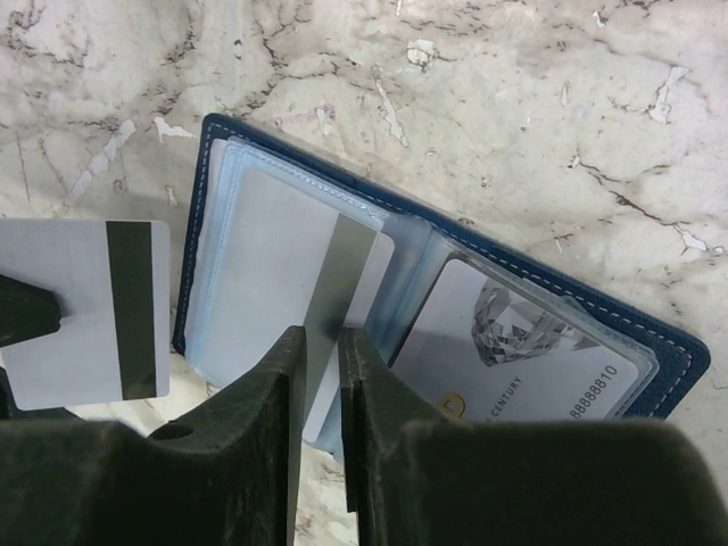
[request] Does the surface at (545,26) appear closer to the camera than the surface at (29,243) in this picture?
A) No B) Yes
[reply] B) Yes
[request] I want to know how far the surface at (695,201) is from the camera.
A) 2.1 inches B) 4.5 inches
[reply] B) 4.5 inches
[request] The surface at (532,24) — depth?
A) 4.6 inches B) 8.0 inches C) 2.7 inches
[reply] A) 4.6 inches
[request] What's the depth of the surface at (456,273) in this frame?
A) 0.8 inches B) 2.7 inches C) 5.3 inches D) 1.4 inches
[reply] C) 5.3 inches
